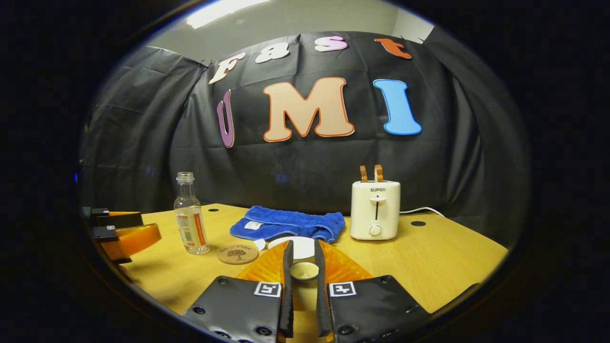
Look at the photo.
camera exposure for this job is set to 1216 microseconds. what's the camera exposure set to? 1216 microseconds
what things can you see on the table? a bottle, a round coaster, a folded cloth and a toaster
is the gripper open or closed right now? it looks mostly closed, with its fingers around a small pale object.
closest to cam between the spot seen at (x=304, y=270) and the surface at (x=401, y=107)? the spot seen at (x=304, y=270)
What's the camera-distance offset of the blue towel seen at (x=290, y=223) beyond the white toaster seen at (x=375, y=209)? 9.7 cm
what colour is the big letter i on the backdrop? blue
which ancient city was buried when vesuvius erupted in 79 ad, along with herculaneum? pompeii
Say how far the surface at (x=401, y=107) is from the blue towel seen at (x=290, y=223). 65.3 cm
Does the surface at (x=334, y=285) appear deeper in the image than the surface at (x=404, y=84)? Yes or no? no
